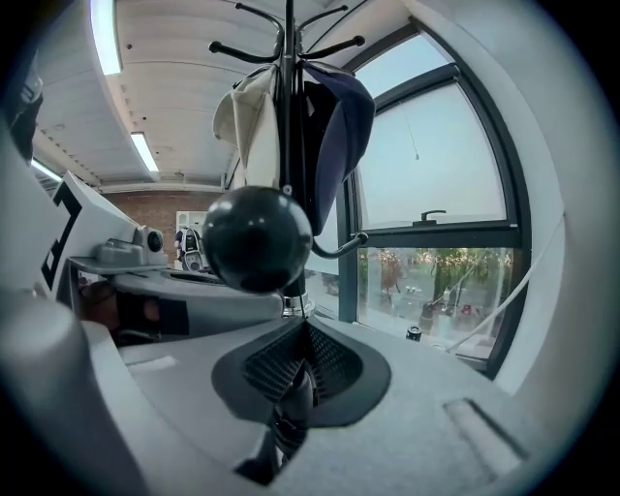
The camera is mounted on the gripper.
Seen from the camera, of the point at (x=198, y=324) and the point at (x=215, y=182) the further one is the point at (x=215, y=182).
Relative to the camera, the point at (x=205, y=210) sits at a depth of 10 ft.
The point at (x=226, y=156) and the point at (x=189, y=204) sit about 5 ft from each other.
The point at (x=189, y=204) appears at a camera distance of 9 ft.
